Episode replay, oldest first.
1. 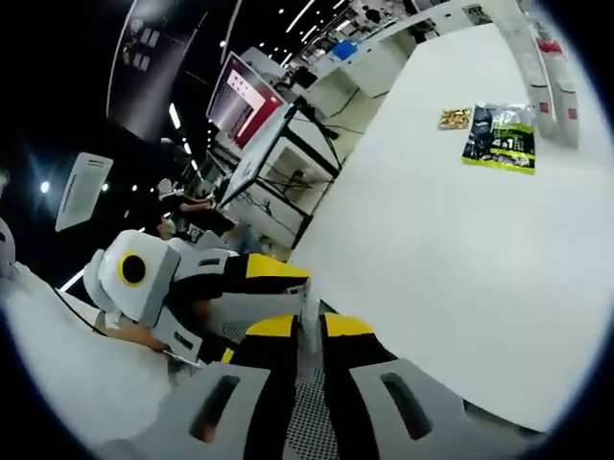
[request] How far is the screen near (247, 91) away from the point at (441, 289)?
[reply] Around 62.5 centimetres, point to point.
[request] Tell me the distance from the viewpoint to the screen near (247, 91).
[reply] 46.8 centimetres from the camera.
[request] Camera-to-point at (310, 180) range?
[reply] About 221.9 centimetres.
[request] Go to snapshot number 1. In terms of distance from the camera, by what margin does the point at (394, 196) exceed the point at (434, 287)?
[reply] Roughly 11.7 centimetres.
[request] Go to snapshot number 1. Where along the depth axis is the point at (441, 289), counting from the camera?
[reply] It's about 17.5 centimetres away.
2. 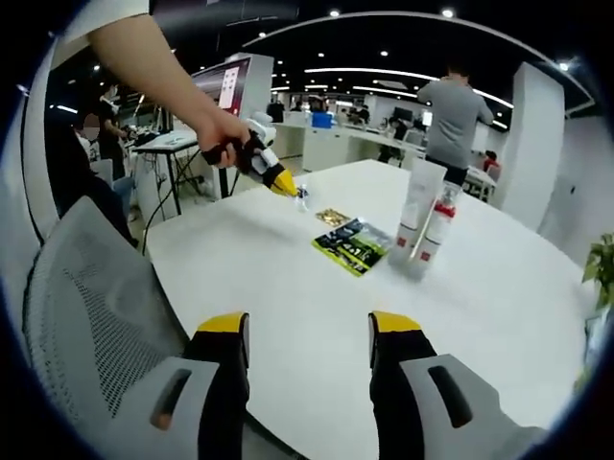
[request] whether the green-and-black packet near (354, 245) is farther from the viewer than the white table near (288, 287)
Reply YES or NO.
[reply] YES
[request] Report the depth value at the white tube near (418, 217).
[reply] 29.2 centimetres from the camera.
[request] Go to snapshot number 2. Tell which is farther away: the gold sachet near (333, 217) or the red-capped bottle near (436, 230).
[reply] The gold sachet.
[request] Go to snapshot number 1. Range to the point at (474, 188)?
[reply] About 19.2 centimetres.
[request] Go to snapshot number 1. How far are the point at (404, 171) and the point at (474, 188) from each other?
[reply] Best guess: 13.8 centimetres.
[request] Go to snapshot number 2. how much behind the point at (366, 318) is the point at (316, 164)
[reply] Roughly 282.7 centimetres farther from the camera.
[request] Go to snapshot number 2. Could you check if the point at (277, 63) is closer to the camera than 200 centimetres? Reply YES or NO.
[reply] NO
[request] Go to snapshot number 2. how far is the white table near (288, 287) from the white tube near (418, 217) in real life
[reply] They're about 23.2 centimetres apart.
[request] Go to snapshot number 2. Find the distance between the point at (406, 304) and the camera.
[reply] That's 26.8 centimetres.
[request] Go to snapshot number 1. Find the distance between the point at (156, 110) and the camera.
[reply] Its depth is about 46.1 centimetres.
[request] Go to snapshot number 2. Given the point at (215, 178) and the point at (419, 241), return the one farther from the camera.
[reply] The point at (215, 178) is the more distant one.
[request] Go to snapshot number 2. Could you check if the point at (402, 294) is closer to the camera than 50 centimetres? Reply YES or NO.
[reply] YES
